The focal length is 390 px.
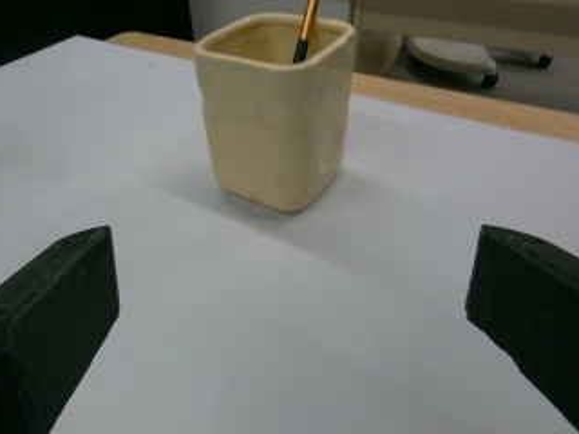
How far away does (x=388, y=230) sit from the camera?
10.66 inches

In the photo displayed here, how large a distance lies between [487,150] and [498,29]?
112.3 centimetres

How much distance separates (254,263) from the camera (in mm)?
249

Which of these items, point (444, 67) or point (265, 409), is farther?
point (444, 67)

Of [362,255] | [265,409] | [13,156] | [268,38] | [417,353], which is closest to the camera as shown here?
[265,409]

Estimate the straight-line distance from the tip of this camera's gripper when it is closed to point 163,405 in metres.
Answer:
0.124

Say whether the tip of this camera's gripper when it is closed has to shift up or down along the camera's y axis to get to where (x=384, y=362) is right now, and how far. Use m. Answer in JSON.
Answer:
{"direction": "down", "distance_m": 0.065}

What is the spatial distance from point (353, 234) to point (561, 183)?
0.544 ft

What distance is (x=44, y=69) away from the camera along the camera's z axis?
1.619ft

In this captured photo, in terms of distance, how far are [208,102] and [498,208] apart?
21.0 centimetres

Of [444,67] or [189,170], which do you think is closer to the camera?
[189,170]

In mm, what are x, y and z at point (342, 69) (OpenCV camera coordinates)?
(32, -89, 240)

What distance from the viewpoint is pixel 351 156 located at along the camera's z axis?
33.4 cm

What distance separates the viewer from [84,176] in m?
0.319

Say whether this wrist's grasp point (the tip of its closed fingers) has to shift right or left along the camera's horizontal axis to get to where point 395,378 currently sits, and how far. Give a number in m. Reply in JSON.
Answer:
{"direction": "right", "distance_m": 0.052}

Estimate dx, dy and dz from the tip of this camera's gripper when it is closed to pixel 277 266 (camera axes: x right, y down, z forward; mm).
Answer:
(-7, 23, 134)

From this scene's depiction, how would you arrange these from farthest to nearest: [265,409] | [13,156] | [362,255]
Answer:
[13,156]
[362,255]
[265,409]

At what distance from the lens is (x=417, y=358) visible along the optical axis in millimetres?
203

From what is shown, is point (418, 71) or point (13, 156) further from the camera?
point (418, 71)

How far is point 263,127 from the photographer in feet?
0.760

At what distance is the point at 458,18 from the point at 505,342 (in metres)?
1.416

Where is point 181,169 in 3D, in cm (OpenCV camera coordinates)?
(-9.1, -4.0, 32.4)

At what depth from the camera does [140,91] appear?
43.7 cm

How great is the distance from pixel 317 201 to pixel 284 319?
4.03 inches

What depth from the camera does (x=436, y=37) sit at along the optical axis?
132.3cm

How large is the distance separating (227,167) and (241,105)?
5.6 centimetres

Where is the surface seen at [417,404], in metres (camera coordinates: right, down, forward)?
(0.059, 0.087, 0.187)
